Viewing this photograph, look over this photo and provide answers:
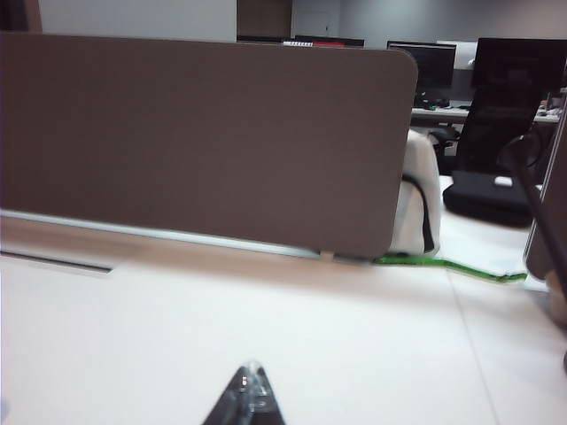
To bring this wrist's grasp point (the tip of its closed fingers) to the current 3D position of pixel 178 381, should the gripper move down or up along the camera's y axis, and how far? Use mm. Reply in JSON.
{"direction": "down", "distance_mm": 139}

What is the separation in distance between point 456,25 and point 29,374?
4.803 m

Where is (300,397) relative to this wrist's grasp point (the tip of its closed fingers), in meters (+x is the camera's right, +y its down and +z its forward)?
(0.021, 0.150, 0.312)

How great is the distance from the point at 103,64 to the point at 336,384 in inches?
22.69

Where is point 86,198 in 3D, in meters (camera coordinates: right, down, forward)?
(-0.364, -0.023, 0.730)

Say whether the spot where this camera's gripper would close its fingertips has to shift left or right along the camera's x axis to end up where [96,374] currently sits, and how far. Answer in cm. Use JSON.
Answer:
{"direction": "left", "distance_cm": 19.2}

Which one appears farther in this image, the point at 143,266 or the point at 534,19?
the point at 534,19

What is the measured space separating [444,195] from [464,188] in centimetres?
5.7

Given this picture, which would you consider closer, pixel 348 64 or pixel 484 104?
pixel 348 64

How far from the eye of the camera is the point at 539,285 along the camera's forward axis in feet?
2.161

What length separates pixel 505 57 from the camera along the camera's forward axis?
9.256 ft

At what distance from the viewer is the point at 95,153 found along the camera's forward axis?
69.4cm

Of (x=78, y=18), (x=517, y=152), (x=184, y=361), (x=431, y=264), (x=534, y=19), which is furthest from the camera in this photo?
(x=534, y=19)

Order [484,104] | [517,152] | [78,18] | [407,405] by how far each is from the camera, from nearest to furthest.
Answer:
[407,405] < [517,152] < [78,18] < [484,104]

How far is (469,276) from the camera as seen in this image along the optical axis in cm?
67.5

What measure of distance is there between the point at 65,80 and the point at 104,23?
0.881m

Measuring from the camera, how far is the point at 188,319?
1.705 ft

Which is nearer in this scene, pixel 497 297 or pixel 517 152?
pixel 517 152

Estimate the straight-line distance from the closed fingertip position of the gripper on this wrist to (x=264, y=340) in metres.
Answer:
0.412

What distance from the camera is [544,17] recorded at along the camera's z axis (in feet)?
13.156

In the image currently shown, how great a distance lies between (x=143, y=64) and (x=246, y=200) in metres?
0.264

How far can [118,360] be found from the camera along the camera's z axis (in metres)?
0.442

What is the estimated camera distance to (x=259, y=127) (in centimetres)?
62.3

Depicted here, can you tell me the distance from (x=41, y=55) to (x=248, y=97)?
13.78 inches

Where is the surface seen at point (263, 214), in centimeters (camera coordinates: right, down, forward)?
(-4.2, 0.6, 67.3)

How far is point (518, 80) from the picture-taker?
2777mm

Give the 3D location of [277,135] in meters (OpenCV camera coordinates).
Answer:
(-0.017, -0.118, 0.621)
